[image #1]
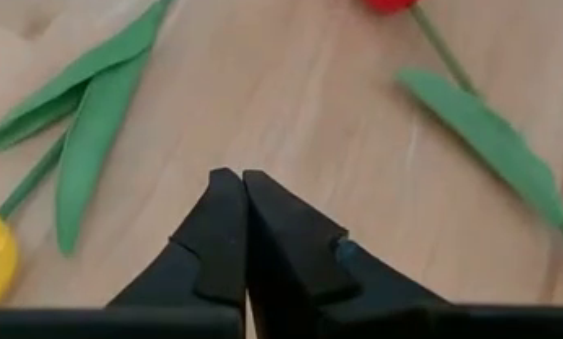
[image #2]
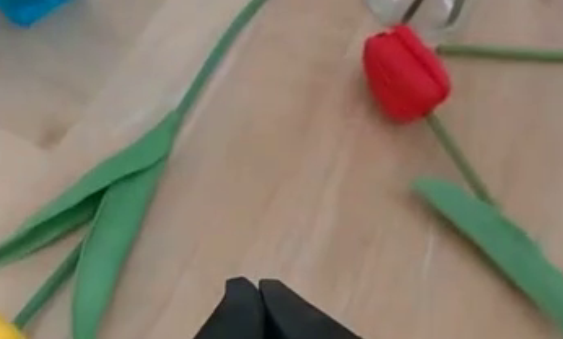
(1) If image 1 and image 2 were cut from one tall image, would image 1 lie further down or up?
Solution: down
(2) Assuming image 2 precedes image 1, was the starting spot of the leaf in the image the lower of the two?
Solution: yes
